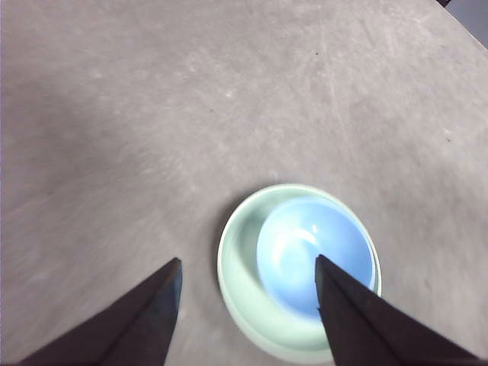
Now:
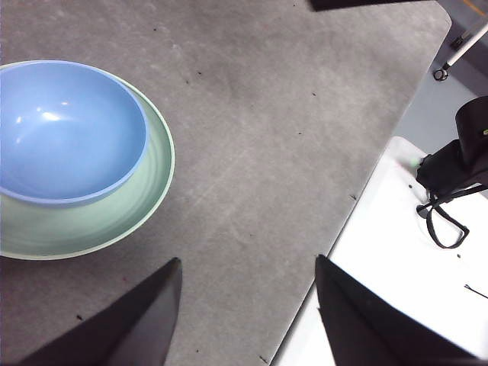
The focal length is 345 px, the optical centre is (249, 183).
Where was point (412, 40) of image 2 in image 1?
out of view
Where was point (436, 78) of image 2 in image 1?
out of view
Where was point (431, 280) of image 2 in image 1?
out of view
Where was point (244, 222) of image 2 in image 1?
out of view
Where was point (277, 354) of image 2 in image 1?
out of view
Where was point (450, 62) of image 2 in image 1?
out of view
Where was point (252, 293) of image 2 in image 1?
out of view
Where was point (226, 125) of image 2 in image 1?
hidden
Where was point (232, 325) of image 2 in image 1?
out of view
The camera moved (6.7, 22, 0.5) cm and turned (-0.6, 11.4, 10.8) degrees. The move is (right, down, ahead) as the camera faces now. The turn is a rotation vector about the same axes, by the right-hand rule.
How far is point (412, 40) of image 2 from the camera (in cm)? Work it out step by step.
In image 1: out of view, so can't triangulate
Depth by eye ≈ 66.5 cm
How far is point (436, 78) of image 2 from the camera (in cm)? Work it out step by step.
In image 1: out of view, so can't triangulate
Depth by eye ≈ 205.7 cm
